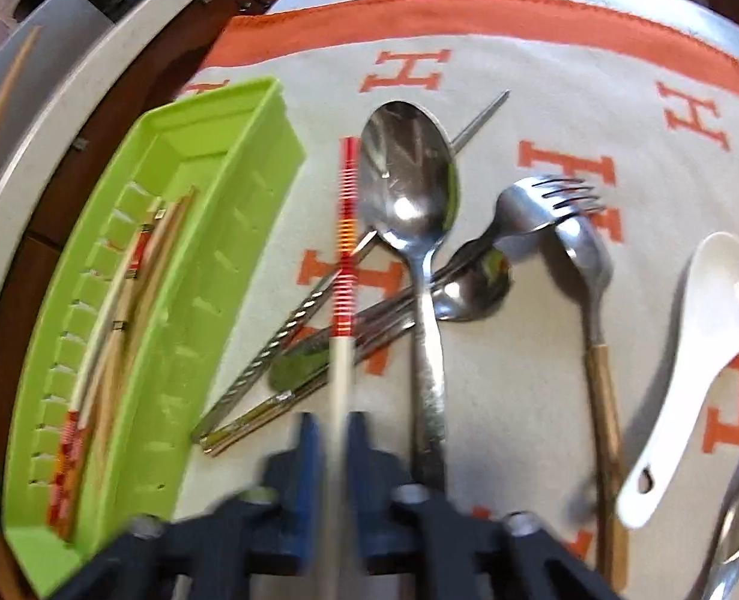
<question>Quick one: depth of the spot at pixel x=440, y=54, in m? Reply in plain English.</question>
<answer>The spot at pixel x=440, y=54 sits 0.181 m from the camera.</answer>
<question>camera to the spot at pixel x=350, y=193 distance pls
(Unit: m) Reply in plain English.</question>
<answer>The range from the camera to the spot at pixel x=350, y=193 is 0.140 m.</answer>
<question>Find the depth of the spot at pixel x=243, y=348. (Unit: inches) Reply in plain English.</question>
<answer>From the viewpoint of this photo, the spot at pixel x=243, y=348 is 5.8 in away.</answer>
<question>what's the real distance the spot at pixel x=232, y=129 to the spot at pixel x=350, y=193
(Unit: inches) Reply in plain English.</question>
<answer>Taking depth into account, the spot at pixel x=232, y=129 and the spot at pixel x=350, y=193 are 3.7 in apart.</answer>
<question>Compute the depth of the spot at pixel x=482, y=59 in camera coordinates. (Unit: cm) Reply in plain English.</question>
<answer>The spot at pixel x=482, y=59 is at a depth of 17.1 cm.</answer>
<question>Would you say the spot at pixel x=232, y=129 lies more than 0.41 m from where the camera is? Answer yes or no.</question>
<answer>No.</answer>
